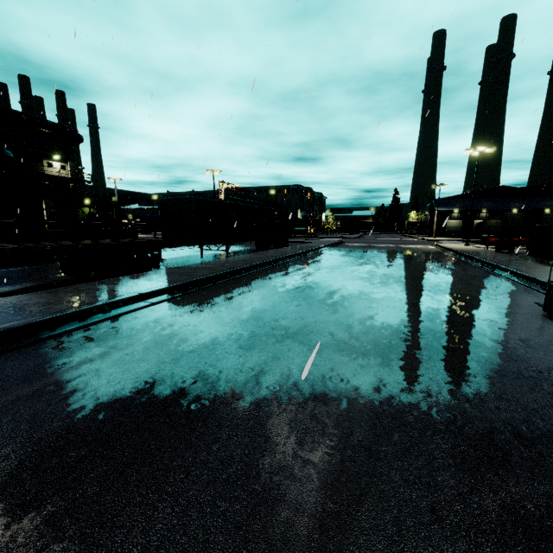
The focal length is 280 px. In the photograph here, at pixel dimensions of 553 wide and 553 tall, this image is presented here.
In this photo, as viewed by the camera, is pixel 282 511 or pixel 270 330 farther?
pixel 270 330

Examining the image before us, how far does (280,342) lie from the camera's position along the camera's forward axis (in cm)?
510

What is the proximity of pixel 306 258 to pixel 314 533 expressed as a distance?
17.2 m

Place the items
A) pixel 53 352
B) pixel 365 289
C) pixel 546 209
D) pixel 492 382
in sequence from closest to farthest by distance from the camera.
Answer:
pixel 492 382, pixel 53 352, pixel 365 289, pixel 546 209

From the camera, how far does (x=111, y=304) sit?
6664 millimetres

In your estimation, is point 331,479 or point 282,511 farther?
point 331,479

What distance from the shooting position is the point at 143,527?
6.40 ft

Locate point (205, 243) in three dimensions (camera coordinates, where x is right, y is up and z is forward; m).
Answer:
(-4.31, 2.01, 16.73)

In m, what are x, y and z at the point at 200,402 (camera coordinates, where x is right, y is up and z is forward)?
(-0.91, -1.52, 3.35)

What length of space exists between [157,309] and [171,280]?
8.53 ft

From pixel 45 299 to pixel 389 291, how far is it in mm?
9838

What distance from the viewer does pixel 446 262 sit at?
17.6 m

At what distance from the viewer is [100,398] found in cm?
339

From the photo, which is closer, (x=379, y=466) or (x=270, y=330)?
(x=379, y=466)

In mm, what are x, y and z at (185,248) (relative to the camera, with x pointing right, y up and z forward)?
(-7846, 2417, 23797)

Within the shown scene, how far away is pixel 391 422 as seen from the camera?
3.04m

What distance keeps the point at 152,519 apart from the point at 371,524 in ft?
5.20

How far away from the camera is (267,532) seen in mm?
1925

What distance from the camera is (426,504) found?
7.00ft

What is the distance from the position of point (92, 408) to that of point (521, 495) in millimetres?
4221

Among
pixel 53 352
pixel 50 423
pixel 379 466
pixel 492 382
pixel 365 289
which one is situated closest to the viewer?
pixel 379 466

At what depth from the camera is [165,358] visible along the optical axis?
4.45 meters

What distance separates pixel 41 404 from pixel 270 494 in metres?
2.95
